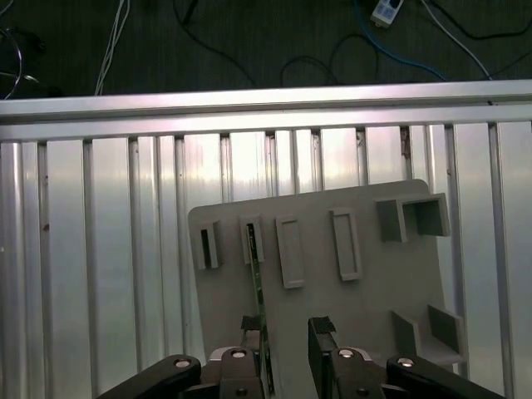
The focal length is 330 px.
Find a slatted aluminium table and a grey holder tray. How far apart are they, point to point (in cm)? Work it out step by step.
Slatted aluminium table: at (100, 275), depth ≈ 28.1 cm
Grey holder tray: at (366, 308), depth ≈ 27.6 cm
Difference in the image plane ≈ 22.8 cm
Depth difference = 28.1 − 27.6 = 0.5 cm
Distance = √(difference in the image plane² + depth difference²) = √(22.8² + 0.5²) = 22.8 cm
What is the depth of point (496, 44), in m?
1.150
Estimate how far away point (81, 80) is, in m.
1.130
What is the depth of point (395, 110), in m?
0.290
